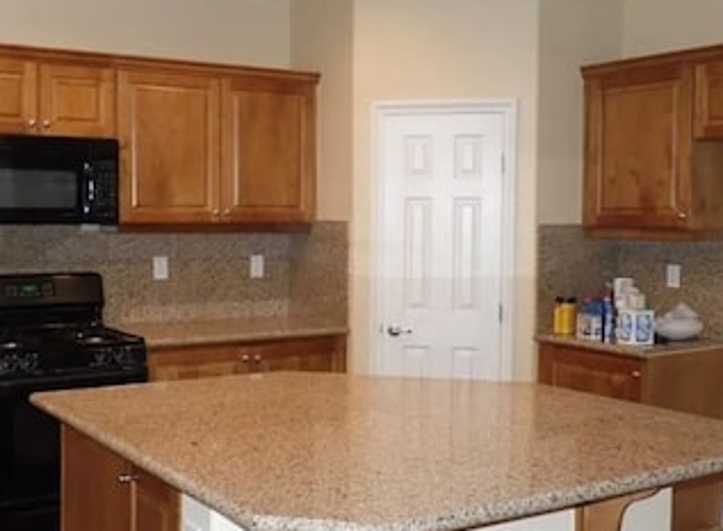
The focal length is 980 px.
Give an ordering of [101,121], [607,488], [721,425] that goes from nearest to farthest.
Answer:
[607,488] → [721,425] → [101,121]

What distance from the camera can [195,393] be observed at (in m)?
2.96

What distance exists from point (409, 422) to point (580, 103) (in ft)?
9.04

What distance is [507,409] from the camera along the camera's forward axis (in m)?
2.83

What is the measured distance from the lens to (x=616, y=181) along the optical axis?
4767 millimetres

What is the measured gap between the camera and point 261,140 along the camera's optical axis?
497cm

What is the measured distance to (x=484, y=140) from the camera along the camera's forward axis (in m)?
4.81

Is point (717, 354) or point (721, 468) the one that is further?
point (717, 354)

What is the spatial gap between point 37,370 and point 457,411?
2.05 m

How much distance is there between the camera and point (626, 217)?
15.5 ft

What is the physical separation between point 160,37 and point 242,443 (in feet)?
10.3

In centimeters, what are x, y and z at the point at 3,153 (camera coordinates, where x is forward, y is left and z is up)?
(420, 156, 49)

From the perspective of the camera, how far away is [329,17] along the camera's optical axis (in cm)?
502

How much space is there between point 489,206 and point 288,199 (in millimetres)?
1031

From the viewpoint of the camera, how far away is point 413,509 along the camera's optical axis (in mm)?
1885

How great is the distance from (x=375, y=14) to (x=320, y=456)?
3099 mm

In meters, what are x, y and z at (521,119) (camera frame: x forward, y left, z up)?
(4.77, -0.76, 0.70)

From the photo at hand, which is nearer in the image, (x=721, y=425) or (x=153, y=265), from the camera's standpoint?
(x=721, y=425)

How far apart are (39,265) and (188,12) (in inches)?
59.3

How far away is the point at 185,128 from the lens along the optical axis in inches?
186

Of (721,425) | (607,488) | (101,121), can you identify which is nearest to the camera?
(607,488)

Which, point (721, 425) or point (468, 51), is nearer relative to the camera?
point (721, 425)

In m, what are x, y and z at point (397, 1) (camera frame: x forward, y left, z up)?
(4.83, -0.17, 1.29)
